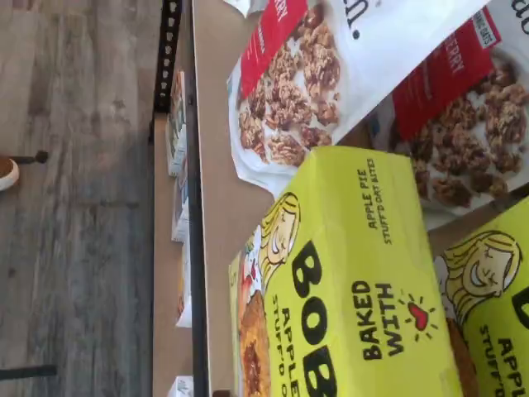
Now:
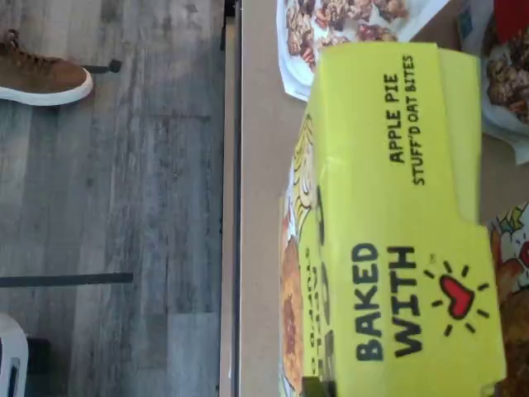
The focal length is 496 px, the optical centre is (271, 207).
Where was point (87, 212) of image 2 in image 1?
[8, 303]
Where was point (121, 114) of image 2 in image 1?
[48, 203]
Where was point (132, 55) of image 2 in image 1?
[60, 146]
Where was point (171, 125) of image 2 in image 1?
[99, 212]
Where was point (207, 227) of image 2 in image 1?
[135, 313]
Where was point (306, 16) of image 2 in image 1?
[257, 119]
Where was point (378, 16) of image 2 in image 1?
[316, 121]
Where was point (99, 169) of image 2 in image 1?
[22, 259]
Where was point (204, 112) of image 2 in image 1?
[133, 199]
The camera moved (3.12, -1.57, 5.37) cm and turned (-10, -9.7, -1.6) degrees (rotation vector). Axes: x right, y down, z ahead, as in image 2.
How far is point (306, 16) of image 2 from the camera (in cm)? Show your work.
In image 1: (257, 119)
Lens distortion: small
Without the rotation = (257, 119) rotated by (10, 9.7, 1.6) degrees = (347, 25)
Disparity in x = 347 − 306 = 41 px
Pixels from centre = 347 − 271 = 76 px
Depth = (focal length × move right − pixels from centre × move ahead) ÷ disparity = (496 × 3.12 − 76 × 5.37) ÷ 41 = (1547.52 − 408.12) ÷ 41 = 1139.4 ÷ 41 = 27.8 cm
